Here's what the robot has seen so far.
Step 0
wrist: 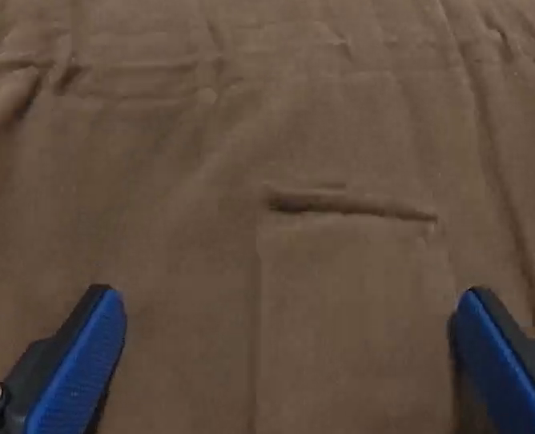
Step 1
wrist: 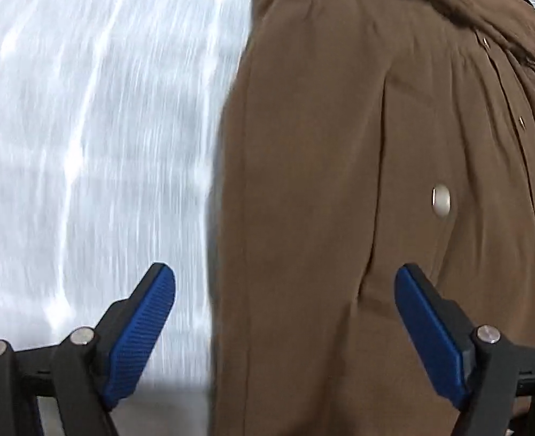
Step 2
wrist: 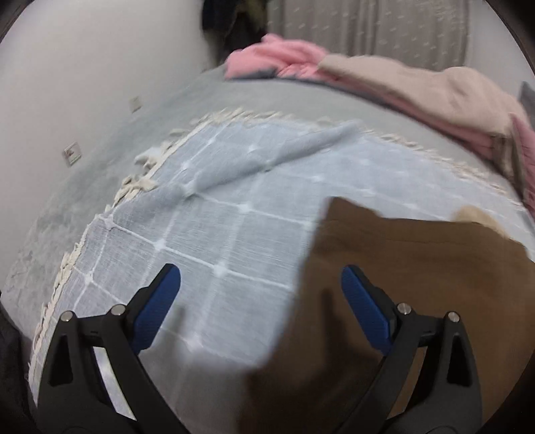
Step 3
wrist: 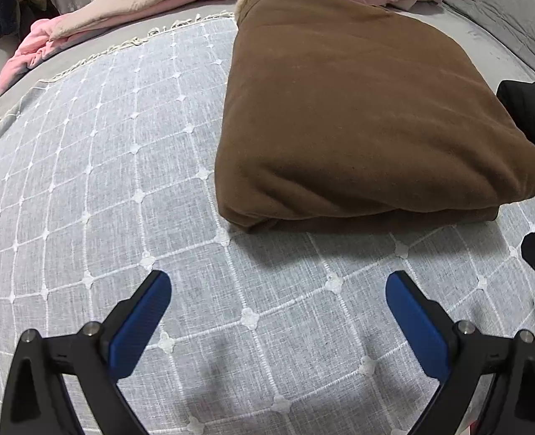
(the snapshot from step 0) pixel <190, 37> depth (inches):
6.1
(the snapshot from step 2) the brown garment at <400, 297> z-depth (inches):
5.6
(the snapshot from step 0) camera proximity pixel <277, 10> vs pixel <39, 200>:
pixel <39, 200>
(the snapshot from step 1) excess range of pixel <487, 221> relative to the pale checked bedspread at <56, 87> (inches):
1.3
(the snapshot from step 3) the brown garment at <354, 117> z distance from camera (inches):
6.1
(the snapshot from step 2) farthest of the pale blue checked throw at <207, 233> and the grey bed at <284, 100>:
grey bed
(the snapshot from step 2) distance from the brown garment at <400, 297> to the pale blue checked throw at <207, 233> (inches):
7.5
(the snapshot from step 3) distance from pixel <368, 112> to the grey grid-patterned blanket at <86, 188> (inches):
11.6
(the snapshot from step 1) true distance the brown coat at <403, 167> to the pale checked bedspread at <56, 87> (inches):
8.0
